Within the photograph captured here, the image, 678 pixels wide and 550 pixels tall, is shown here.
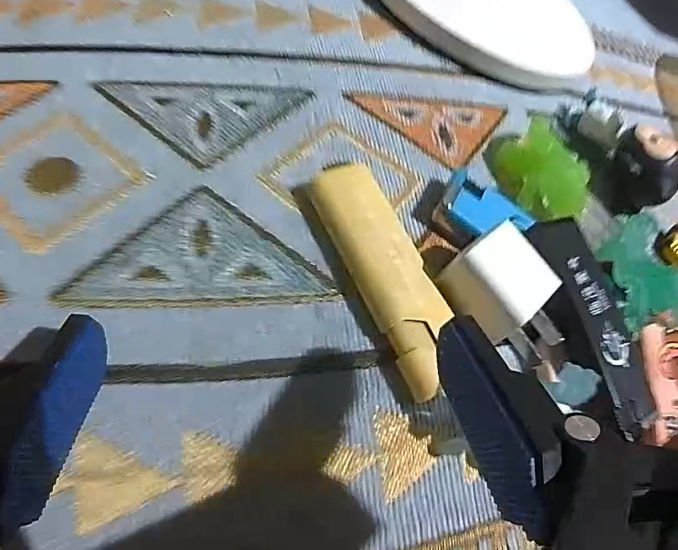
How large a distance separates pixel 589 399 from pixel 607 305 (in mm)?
32

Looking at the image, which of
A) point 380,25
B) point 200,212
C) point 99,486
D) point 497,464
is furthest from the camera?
point 380,25

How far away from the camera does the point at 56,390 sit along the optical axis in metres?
0.085

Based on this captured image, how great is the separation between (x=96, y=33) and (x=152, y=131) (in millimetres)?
60

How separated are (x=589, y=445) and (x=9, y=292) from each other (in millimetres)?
143

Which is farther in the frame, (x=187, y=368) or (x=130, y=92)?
(x=130, y=92)

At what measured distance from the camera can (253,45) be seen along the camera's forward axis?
19.9cm

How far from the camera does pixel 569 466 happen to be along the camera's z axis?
0.076 m

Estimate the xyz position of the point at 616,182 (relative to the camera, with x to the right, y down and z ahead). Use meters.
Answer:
(0.138, -0.039, 0.227)

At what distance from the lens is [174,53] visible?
0.184m

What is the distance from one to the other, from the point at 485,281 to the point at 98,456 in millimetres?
115

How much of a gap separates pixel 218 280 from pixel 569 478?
0.357 feet

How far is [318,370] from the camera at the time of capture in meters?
0.146

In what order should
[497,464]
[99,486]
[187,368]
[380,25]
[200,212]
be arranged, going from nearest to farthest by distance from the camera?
[497,464] → [99,486] → [187,368] → [200,212] → [380,25]

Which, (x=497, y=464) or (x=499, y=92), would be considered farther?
(x=499, y=92)

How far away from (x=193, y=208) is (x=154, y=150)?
0.026 m

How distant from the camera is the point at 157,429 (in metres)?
0.123

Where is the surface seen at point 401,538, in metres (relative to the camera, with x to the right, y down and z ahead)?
(0.019, 0.074, 0.130)

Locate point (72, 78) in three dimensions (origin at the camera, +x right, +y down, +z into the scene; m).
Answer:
(-0.098, -0.071, 0.163)

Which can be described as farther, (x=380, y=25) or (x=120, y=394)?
(x=380, y=25)

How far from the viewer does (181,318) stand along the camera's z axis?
5.47 inches

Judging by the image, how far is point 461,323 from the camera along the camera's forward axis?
4.48 inches

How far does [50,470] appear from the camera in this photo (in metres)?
0.078
